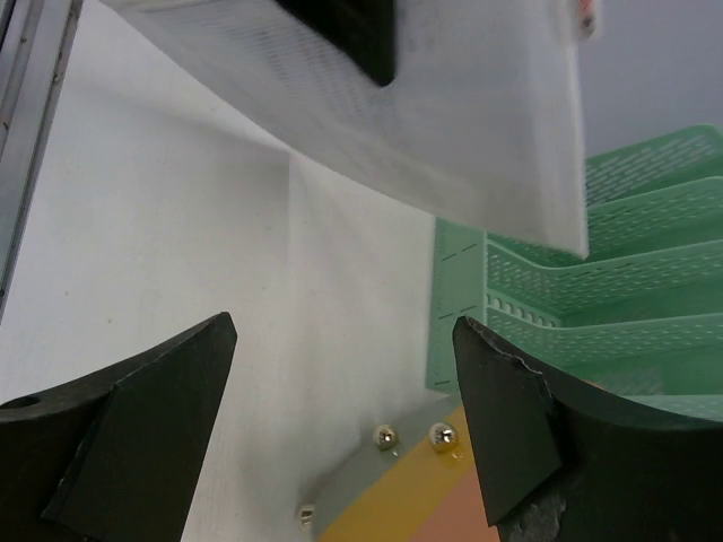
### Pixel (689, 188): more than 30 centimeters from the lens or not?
yes

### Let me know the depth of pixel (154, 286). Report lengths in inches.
15.2 inches

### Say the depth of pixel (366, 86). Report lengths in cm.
26.6 centimeters

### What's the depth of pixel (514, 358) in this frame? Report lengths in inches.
4.1 inches

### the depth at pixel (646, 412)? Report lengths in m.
0.074 meters

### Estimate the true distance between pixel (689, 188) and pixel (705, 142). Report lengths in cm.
6.0 centimeters

